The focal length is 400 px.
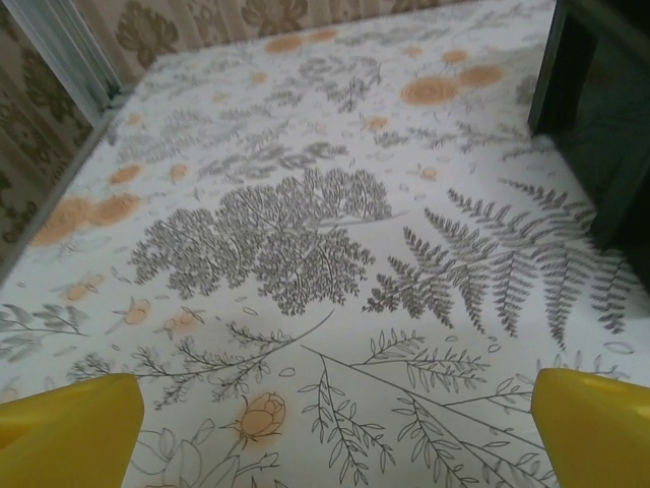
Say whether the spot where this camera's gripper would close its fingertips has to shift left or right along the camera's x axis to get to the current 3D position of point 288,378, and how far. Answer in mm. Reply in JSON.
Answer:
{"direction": "left", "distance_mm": 19}

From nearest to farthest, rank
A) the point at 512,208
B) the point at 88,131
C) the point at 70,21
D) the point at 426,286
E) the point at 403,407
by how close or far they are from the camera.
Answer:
the point at 403,407
the point at 426,286
the point at 512,208
the point at 70,21
the point at 88,131

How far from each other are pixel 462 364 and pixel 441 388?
0.014 m

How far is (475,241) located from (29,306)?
0.250m

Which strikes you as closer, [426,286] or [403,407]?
[403,407]

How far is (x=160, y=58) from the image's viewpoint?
1.427 feet

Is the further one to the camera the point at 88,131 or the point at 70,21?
the point at 88,131

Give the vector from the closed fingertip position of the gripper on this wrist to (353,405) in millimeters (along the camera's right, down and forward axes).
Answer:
(8, 30, 64)

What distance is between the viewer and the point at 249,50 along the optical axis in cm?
40.5

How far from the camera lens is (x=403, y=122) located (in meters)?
0.276

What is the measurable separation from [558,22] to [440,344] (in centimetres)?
17.0

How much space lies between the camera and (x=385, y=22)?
0.390 m

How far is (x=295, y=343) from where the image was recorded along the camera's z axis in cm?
18.0

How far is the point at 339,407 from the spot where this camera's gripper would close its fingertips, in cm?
7.1

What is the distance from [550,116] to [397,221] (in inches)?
4.31

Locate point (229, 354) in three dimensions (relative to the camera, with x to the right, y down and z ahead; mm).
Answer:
(-46, 51, 182)

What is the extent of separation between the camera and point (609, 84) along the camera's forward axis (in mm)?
173

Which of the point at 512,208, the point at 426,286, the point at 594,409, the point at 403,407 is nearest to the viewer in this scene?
the point at 594,409

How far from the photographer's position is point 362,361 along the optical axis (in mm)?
169

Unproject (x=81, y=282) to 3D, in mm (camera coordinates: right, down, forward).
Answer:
(-145, 22, 230)

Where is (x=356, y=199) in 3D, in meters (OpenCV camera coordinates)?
(0.017, -0.026, 0.233)

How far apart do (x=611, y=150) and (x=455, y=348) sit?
0.116 meters

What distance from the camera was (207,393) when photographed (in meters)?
0.172

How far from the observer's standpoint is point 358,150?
0.263 m

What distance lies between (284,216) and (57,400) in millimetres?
168

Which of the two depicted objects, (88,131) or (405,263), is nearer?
(405,263)

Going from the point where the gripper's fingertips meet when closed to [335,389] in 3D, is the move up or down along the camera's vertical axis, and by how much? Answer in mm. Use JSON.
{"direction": "down", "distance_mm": 25}
